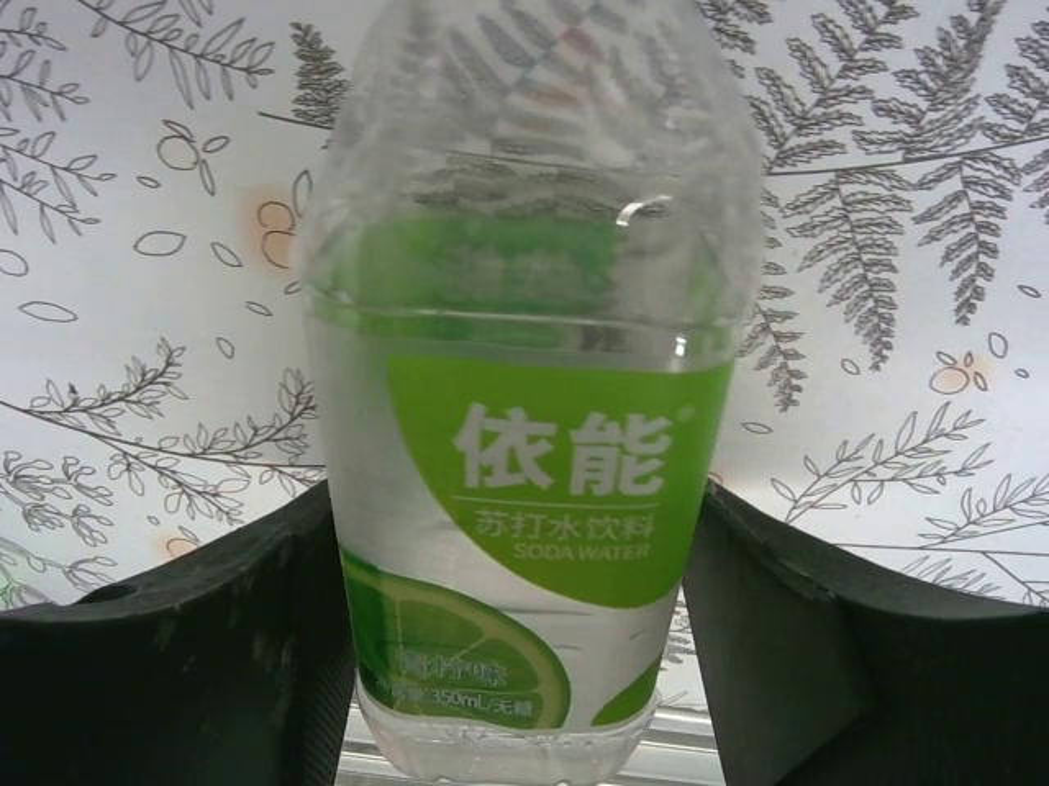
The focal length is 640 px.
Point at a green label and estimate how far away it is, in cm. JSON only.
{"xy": [569, 470], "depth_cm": 8.2}
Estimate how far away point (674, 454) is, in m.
0.08
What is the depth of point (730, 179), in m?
0.12
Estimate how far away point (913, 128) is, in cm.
11.0
